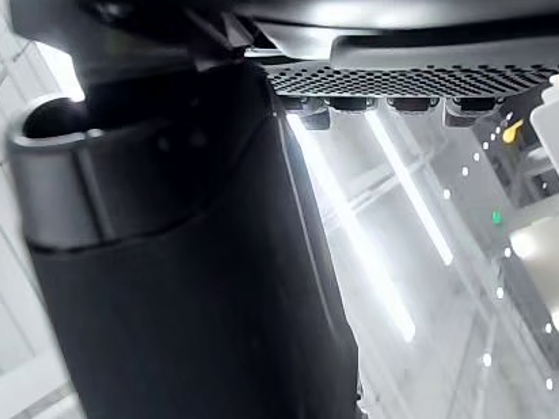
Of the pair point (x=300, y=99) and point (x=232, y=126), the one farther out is point (x=300, y=99).
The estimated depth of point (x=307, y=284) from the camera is 7.7 cm.
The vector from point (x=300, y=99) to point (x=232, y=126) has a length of 6.2 cm.
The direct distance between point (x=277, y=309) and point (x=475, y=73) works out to 6.0 cm.
